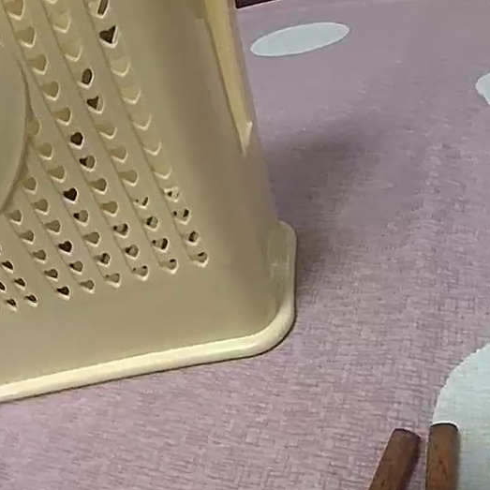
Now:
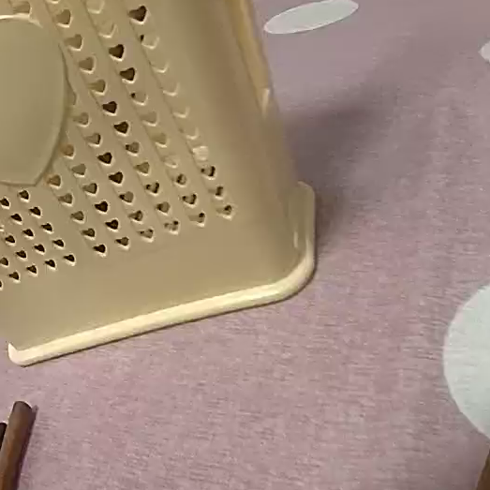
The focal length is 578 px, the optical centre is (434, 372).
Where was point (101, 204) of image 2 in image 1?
[65, 244]
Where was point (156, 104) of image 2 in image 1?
[126, 137]
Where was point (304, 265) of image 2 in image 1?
[282, 317]
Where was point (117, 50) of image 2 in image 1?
[84, 75]
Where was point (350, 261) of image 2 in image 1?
[332, 314]
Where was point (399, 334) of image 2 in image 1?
[383, 400]
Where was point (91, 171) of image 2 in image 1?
[53, 208]
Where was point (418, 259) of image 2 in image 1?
[405, 316]
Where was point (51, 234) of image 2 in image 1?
[11, 272]
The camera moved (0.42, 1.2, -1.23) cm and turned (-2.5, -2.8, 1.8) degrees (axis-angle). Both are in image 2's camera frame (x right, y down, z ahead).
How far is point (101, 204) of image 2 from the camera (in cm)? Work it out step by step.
In image 1: (65, 244)
Lens distortion: too large to triangulate
Depth by eye ~ 14.2 cm
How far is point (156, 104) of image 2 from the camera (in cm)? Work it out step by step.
In image 1: (126, 137)
Lens distortion: too large to triangulate
Depth by eye ~ 12.0 cm
